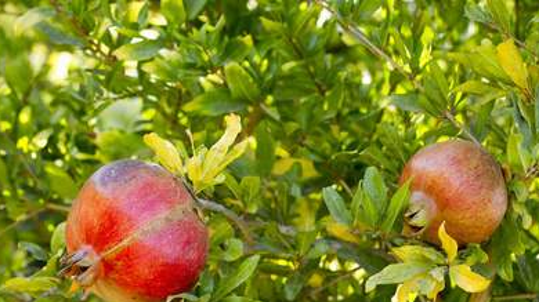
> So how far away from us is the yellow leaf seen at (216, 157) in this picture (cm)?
61.0
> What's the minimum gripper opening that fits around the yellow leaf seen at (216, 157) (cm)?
1.8
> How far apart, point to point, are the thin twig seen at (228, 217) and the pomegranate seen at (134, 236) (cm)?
8.3
